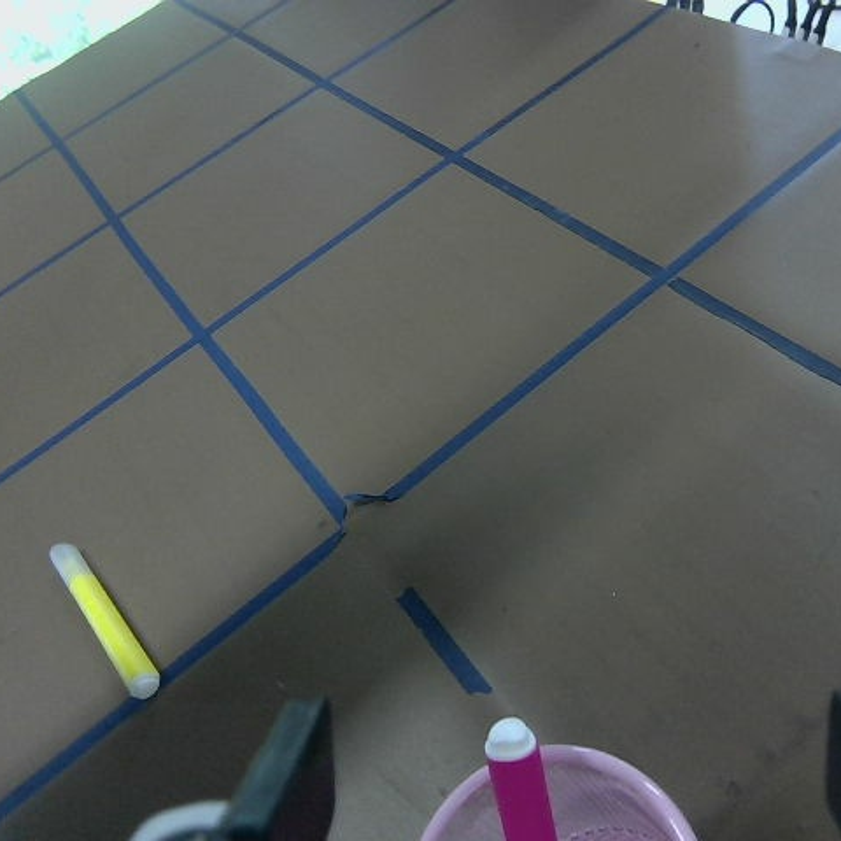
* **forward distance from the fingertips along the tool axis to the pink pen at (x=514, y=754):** 7.5 centimeters
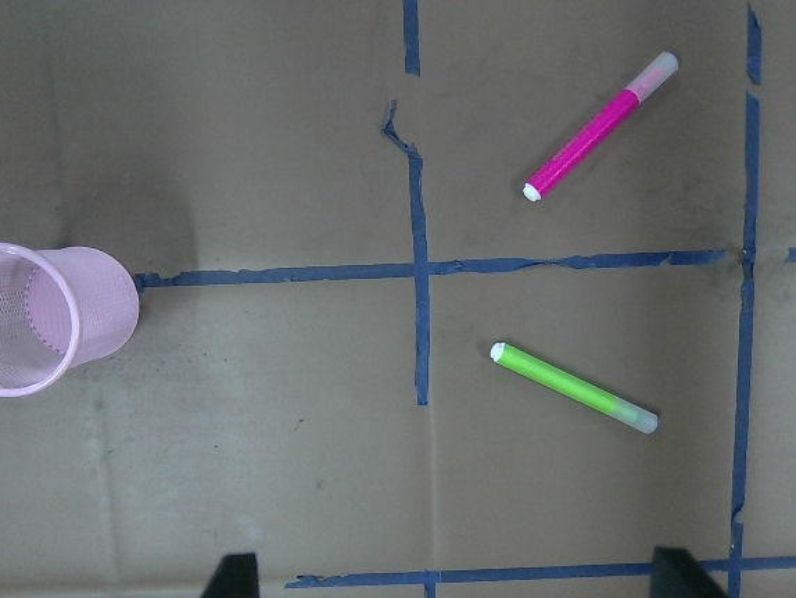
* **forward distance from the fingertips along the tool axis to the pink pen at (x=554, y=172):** 29.8 centimeters
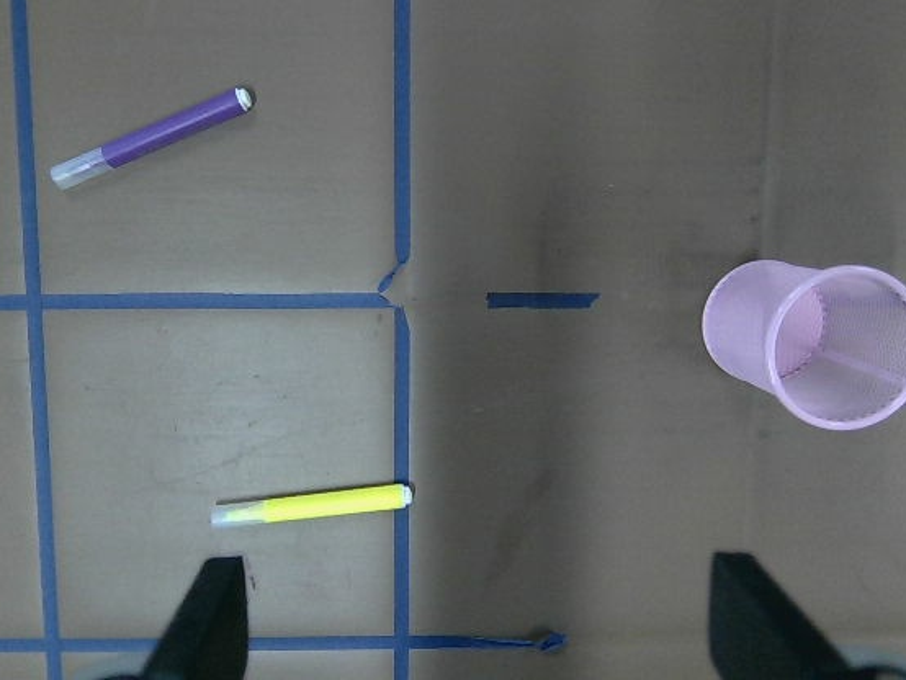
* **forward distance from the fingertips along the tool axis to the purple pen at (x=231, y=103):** 32.6 centimeters
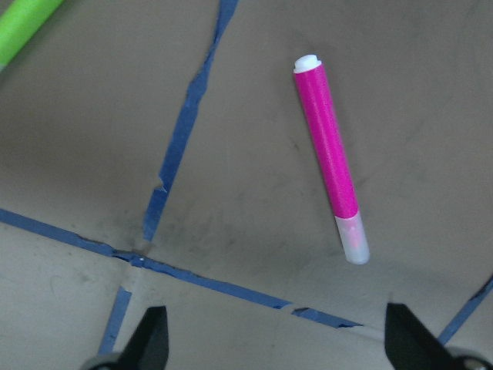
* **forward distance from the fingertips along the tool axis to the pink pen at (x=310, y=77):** 3.8 centimeters
